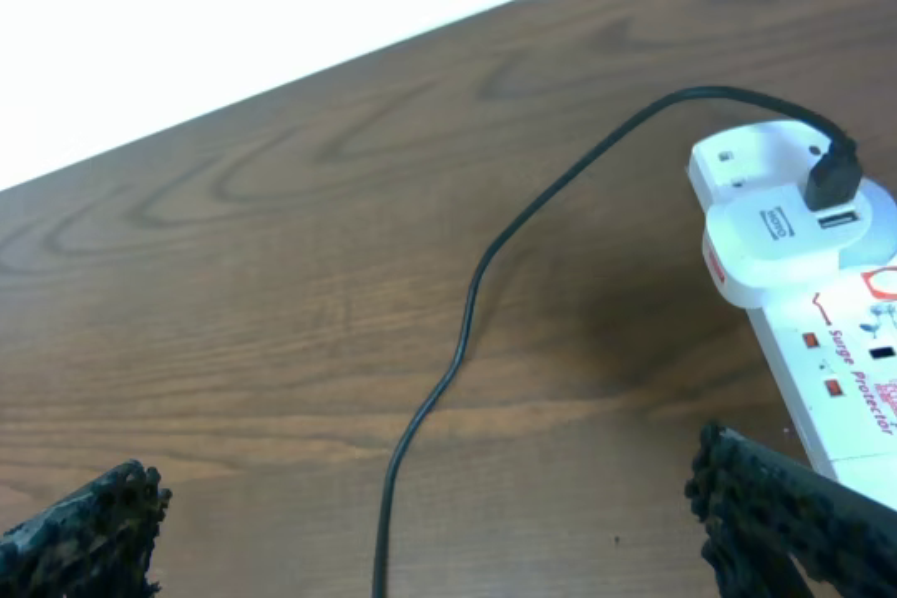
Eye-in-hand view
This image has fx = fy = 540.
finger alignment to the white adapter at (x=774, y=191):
Right 6.5 inches; up 0.6 inches
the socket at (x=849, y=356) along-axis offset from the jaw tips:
5.0 inches
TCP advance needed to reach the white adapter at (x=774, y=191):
6.5 inches
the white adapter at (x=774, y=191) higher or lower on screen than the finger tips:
Higher
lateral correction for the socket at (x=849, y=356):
Right
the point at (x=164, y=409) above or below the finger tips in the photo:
Above
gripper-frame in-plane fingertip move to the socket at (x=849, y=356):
Right 7.5 inches; down 1.9 inches
